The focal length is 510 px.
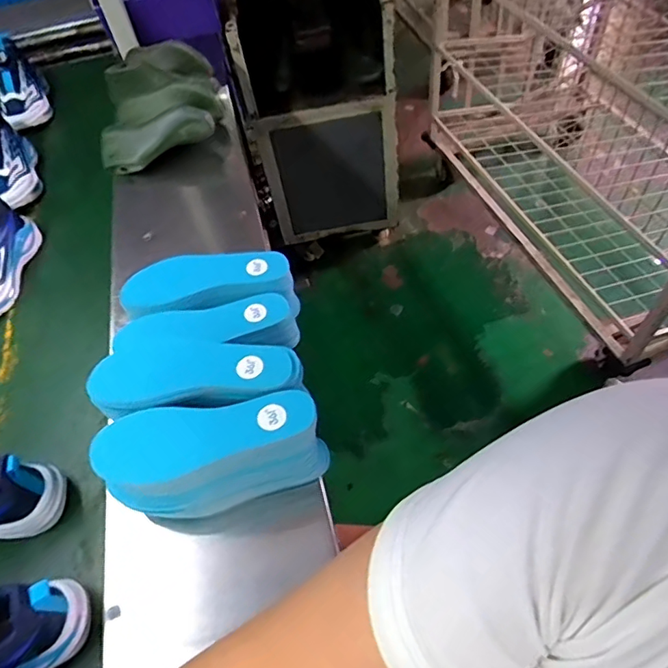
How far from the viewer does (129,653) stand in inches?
44.84

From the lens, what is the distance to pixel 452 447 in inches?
50.61

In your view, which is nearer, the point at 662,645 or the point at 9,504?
the point at 662,645

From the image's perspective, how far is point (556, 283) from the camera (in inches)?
51.48

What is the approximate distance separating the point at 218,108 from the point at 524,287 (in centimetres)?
101.0

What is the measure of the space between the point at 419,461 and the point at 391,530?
109.6 centimetres

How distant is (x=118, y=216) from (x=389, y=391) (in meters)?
0.81

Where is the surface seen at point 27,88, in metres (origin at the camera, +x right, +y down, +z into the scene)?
(-0.626, -0.501, 1.042)

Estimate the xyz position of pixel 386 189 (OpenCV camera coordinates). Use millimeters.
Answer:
(149, -413, 1456)

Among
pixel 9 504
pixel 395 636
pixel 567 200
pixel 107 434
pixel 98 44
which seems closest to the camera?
pixel 395 636

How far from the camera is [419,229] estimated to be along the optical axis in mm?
1686

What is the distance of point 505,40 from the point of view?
1585mm

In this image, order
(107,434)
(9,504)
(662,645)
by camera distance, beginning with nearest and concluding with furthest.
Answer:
(662,645) < (107,434) < (9,504)

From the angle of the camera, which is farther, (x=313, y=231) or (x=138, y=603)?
(x=313, y=231)

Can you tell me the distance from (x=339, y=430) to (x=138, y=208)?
0.71 m

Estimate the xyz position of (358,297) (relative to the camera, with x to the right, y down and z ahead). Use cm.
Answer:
(7.7, -11.2, 156.3)

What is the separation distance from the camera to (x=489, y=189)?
146.6 cm

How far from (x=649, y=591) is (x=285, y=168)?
135.3 centimetres

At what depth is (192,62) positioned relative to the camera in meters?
0.96

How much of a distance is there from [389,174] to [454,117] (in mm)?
410

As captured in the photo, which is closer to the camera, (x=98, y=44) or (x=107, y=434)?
(x=107, y=434)

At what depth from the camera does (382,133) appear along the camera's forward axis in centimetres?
130.2

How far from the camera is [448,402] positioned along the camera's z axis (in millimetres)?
1325
